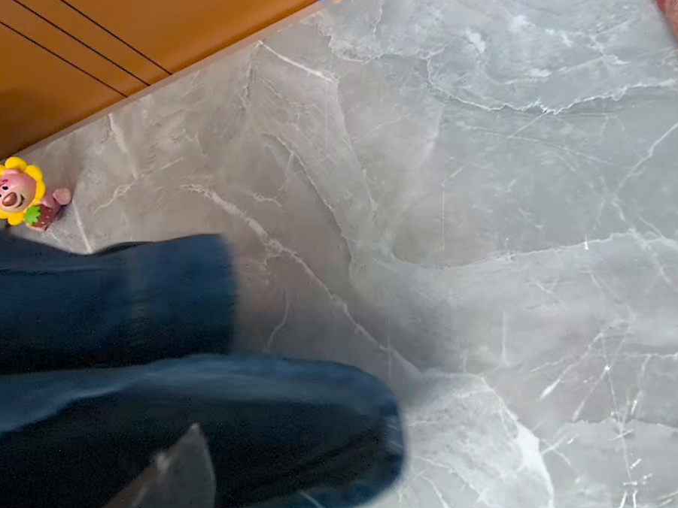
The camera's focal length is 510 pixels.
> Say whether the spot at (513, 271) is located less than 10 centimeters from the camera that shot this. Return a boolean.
false
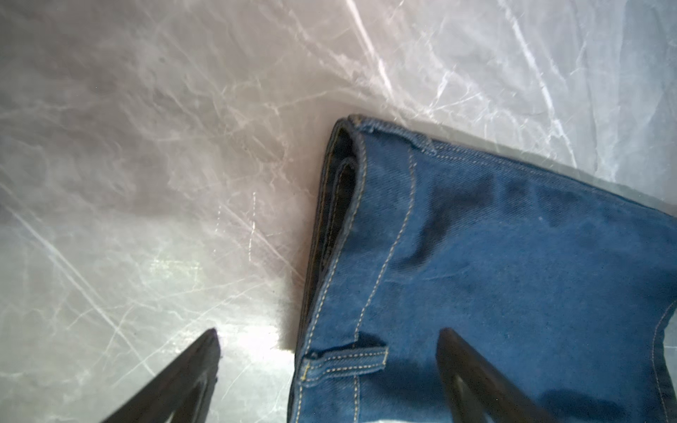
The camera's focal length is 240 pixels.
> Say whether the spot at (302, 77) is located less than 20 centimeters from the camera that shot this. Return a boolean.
true
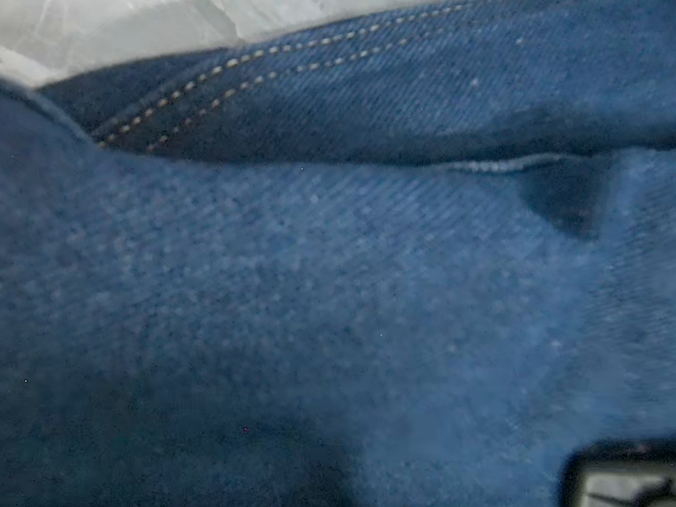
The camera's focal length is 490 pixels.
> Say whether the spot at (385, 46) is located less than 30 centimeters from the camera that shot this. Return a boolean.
true
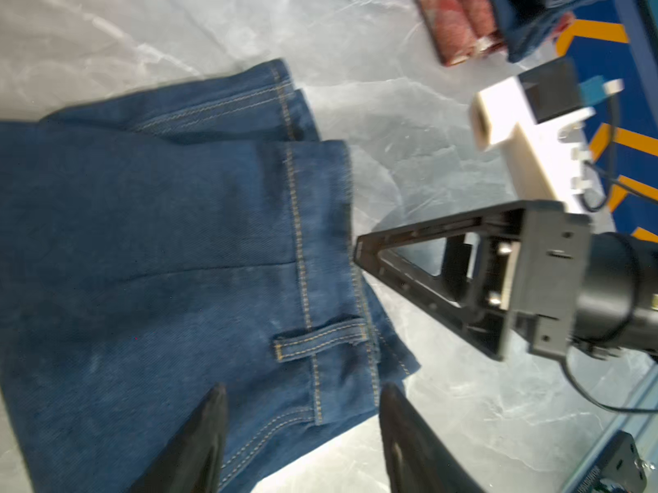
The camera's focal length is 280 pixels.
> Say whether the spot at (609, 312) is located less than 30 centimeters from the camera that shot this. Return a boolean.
true
